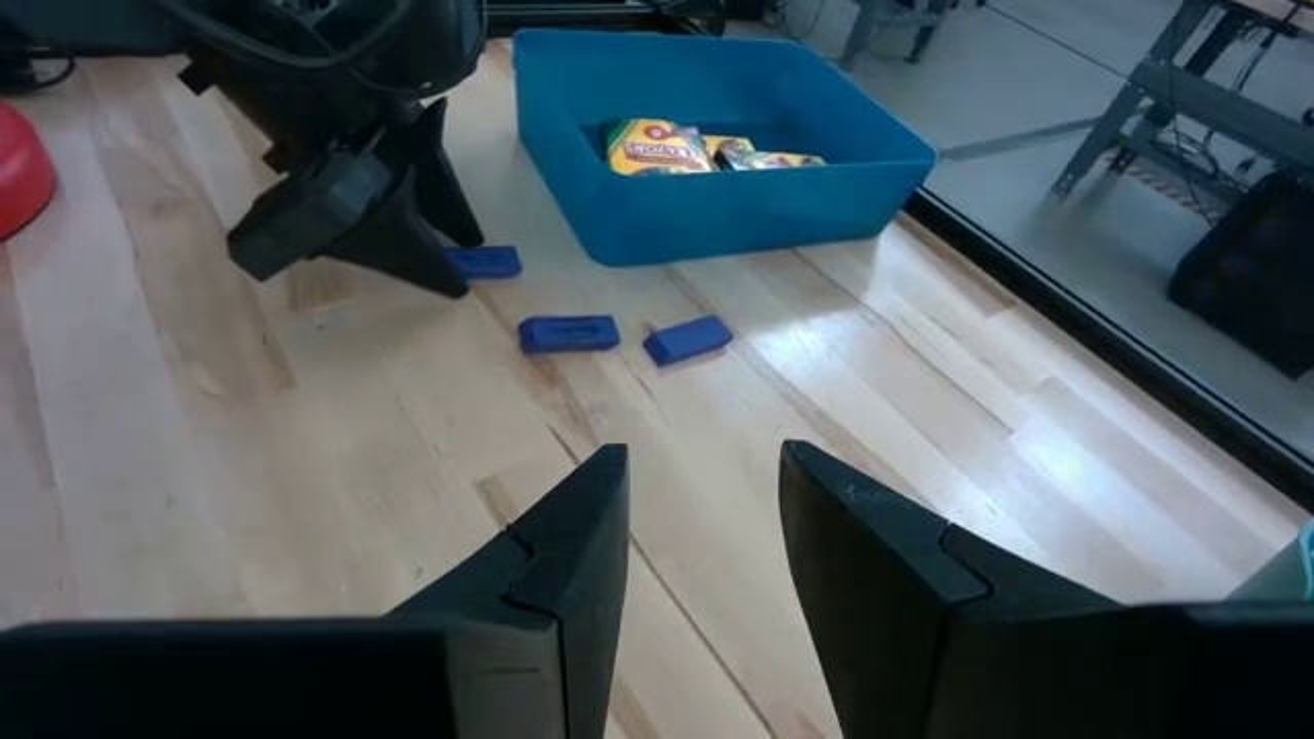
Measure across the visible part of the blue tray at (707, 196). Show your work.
True size ≈ 28.1 cm
Opposite edges: (524, 147), (933, 147)
Apparent size = 933 − 524 = 409 px
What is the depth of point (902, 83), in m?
3.231
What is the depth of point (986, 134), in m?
3.000
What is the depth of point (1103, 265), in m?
2.375
